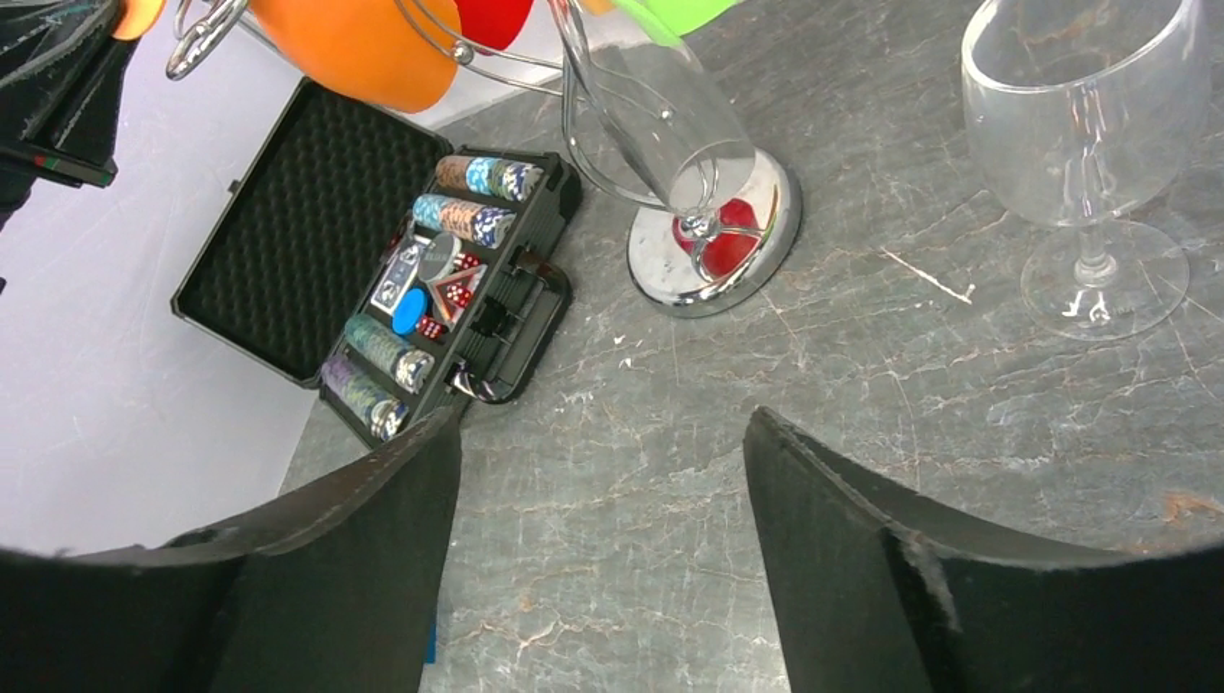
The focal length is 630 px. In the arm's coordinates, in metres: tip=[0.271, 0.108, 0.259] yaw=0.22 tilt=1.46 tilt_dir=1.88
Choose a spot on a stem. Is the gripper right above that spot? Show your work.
Stem: pixel (1094, 266)
Spot straight below the gripper: (898, 579)
Offset right in the picture: about 0.131 m
Offset up in the picture: about 0.139 m
Picture right, in the arm's axes = (cos(yaw), sin(yaw)) = (cos(0.22), sin(0.22)) = (0.976, 0.218)
Picture up, in the arm's axes = (-sin(yaw), cos(yaw)) = (-0.218, 0.976)
Move = offset right * picture right + offset up * picture up = 0.131 * (0.976, 0.218) + 0.139 * (-0.218, 0.976) = (0.098, 0.164) m
Goal = tip + move = (0.271, 0.108) + (0.098, 0.164) = (0.369, 0.272) m
Distance to move = sqrt(0.098^2 + 0.164^2) = 0.191 m
Lined up (within 0.02 m)? 0.191 >= 0.02, so no
